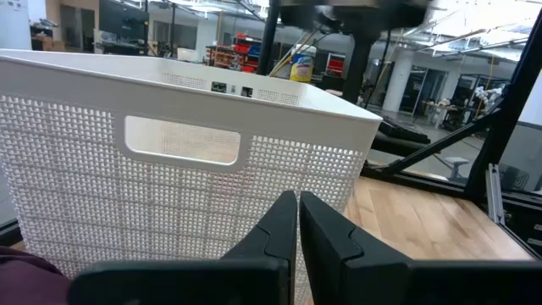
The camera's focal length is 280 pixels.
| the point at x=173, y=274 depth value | 0.035 m |
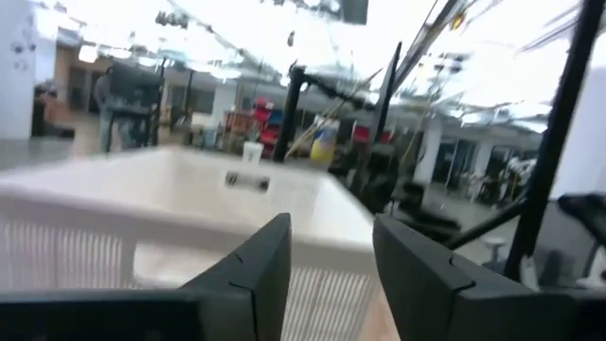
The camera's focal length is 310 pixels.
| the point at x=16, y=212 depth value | 0.162 m |
